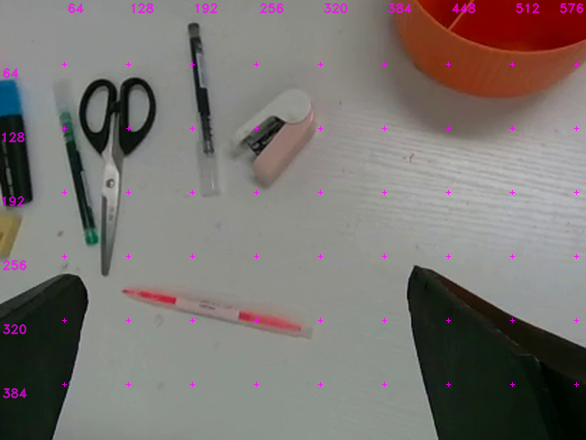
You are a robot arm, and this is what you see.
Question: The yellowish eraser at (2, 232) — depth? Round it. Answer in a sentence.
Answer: It's 17 in away.

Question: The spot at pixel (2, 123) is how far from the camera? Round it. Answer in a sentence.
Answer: The camera is 18 in from the spot at pixel (2, 123).

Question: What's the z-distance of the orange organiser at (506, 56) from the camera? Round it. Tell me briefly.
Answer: Depth: 13 in.

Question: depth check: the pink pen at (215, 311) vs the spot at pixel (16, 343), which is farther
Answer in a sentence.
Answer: The farther one is the pink pen at (215, 311).

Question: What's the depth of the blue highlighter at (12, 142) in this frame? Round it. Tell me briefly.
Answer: 17 in.

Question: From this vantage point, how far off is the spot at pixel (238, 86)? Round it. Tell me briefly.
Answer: Looks like 17 in.

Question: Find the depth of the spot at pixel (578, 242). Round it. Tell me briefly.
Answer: Approximately 15 in.

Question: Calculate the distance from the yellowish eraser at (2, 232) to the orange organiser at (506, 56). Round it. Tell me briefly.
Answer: Close to 15 in.

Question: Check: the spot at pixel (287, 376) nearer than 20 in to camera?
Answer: Yep

